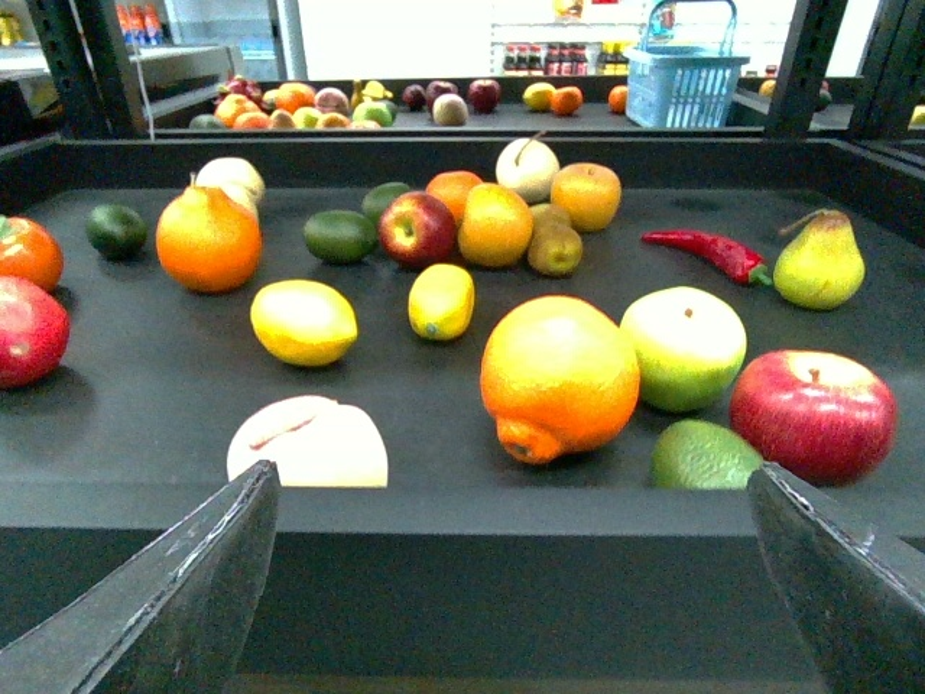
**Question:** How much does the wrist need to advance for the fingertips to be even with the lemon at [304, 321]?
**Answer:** 303 millimetres

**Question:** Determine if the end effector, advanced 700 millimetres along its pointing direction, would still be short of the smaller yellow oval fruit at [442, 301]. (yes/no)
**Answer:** No

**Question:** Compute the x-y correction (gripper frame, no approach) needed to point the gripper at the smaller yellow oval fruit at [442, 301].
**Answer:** Left 25 millimetres; down 128 millimetres

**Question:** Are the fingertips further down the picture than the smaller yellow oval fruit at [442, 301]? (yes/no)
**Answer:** Yes

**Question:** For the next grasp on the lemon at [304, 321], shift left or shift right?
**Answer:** Left

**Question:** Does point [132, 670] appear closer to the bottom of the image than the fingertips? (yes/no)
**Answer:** Yes

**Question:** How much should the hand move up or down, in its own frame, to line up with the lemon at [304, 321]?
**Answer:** Down 122 millimetres

